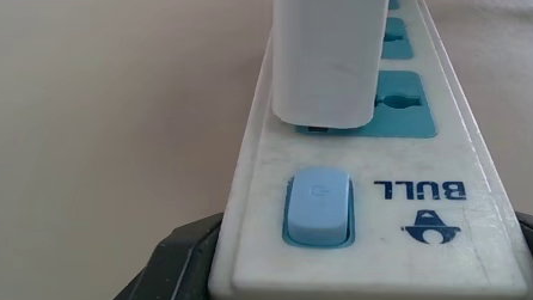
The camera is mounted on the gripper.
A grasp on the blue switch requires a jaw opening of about 1.2 cm.
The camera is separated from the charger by 8.9 cm.
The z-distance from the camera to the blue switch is 8.6 cm.
